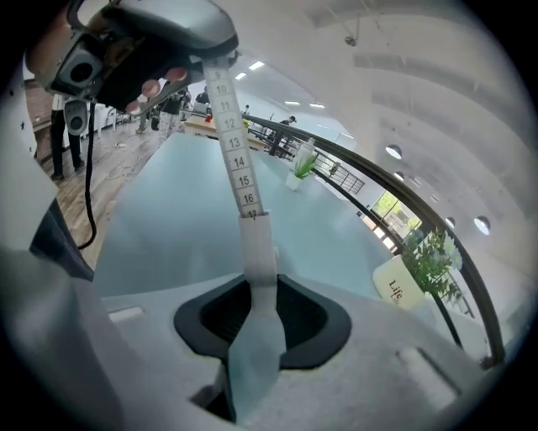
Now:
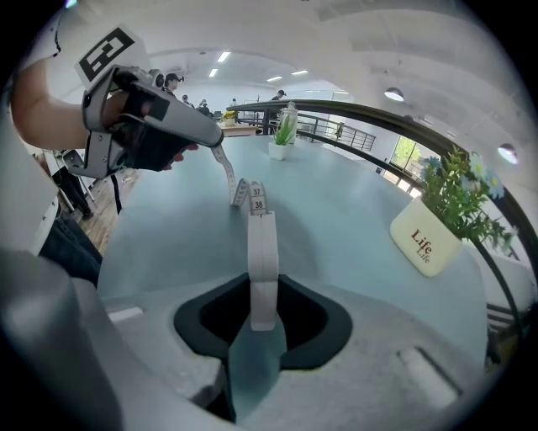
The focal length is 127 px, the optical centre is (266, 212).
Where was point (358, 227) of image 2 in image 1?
[351, 269]
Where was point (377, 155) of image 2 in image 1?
[361, 200]
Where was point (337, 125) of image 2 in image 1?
[333, 164]
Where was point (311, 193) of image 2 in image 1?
[318, 231]
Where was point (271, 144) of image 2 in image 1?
[291, 174]
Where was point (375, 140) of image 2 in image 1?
[363, 186]
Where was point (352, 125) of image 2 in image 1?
[347, 168]
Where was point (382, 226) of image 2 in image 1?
[366, 270]
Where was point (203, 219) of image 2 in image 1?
[232, 234]
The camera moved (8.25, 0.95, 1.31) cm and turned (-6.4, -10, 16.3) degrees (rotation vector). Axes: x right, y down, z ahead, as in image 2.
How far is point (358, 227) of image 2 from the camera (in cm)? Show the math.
In image 1: (351, 269)
Lens distortion: too large to triangulate
Depth ≈ 18.1 cm
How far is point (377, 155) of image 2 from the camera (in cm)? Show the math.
In image 1: (361, 200)
Lens distortion: too large to triangulate
Depth ≈ 428.0 cm
